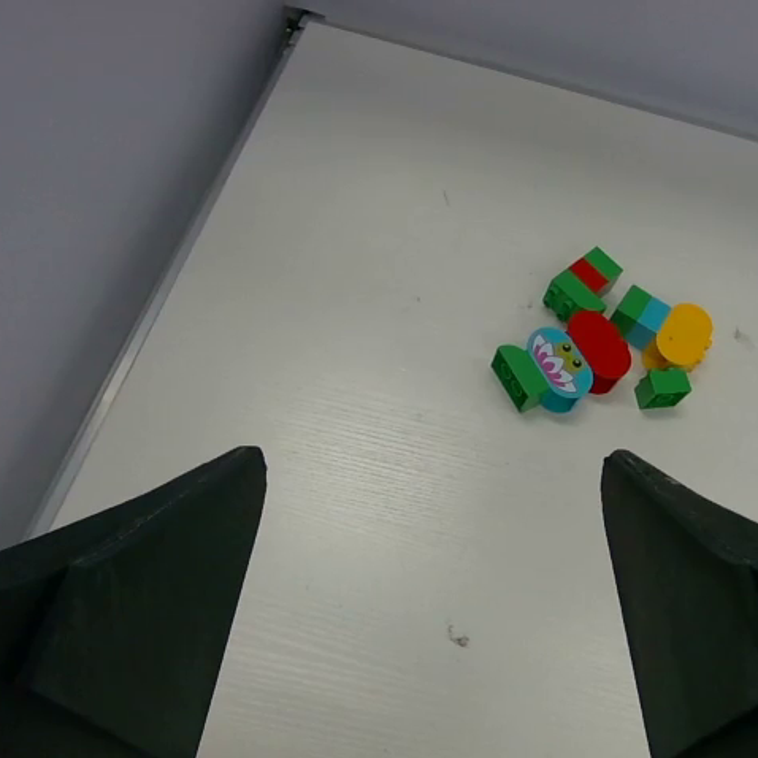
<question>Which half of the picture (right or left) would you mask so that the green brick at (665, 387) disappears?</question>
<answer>Right.</answer>
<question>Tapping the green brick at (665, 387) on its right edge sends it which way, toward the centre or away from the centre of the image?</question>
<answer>Toward the centre.</answer>
